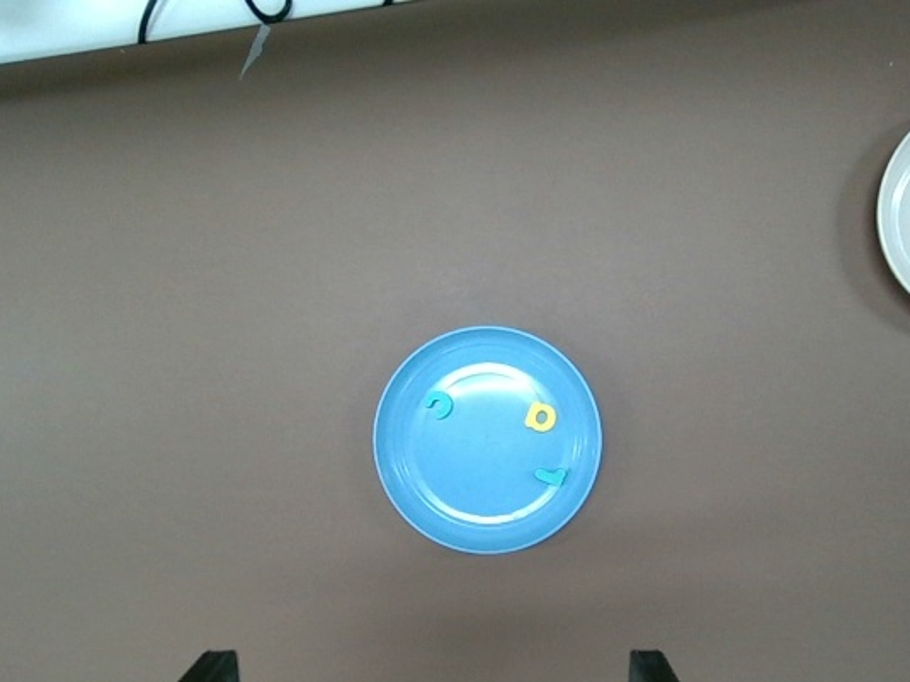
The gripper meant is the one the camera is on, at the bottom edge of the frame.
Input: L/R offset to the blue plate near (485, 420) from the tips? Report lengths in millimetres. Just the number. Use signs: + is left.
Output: -16
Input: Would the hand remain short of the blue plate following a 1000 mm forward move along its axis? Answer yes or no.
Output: No.
